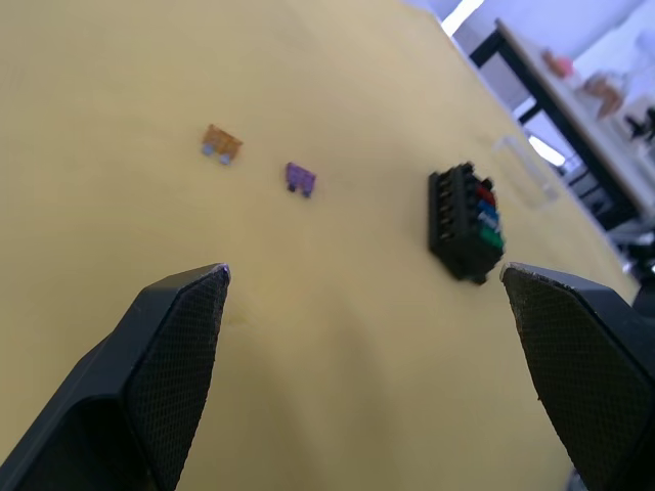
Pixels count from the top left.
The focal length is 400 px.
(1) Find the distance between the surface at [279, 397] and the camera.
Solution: Approx. 14.5 centimeters.
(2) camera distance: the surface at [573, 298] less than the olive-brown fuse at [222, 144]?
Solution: Yes.
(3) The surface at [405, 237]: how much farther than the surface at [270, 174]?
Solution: Approx. 4.8 centimeters.
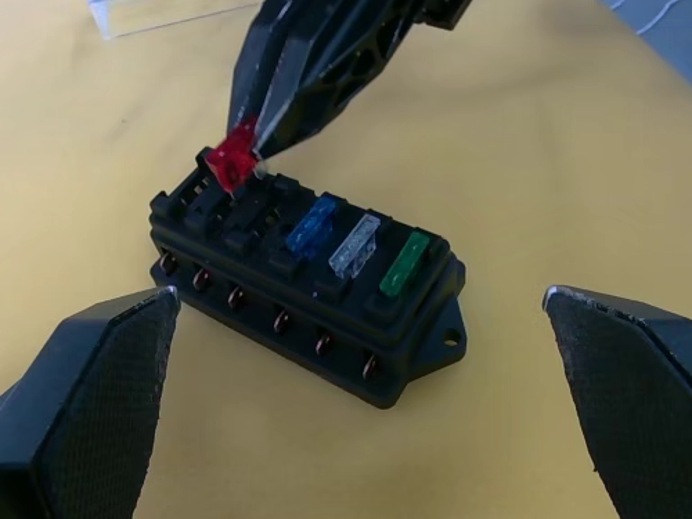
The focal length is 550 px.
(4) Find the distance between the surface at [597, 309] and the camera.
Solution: Approx. 8.9 centimeters.
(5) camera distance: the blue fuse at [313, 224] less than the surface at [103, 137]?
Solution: Yes.
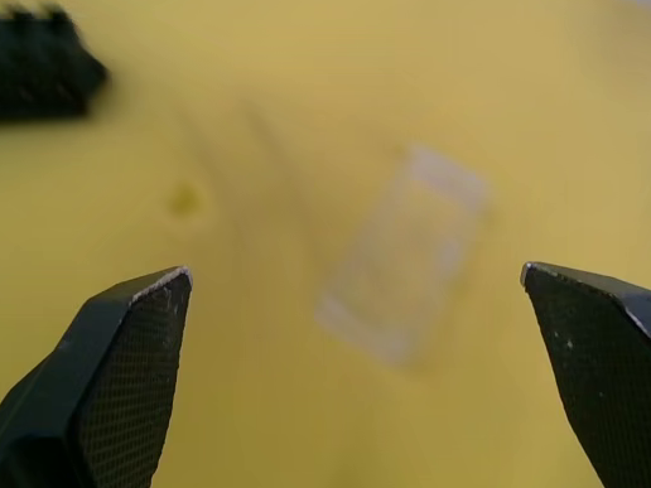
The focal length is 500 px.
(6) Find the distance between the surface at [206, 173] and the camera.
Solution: Approx. 20.2 centimeters.
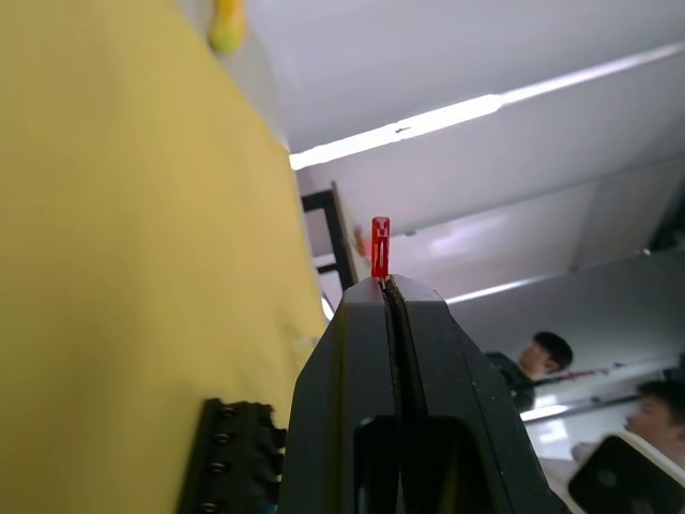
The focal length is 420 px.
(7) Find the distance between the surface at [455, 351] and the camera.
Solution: Approx. 6.7 centimeters.
